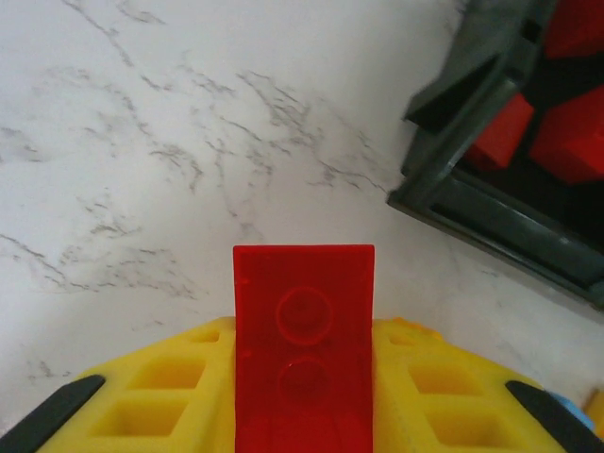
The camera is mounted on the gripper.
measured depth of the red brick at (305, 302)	8.4 cm
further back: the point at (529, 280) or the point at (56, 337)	the point at (529, 280)
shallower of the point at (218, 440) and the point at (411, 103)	the point at (218, 440)
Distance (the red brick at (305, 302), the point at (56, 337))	12.5 cm
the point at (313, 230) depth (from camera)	17.9 cm
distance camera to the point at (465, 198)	15.4 cm
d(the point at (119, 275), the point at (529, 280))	21.2 cm
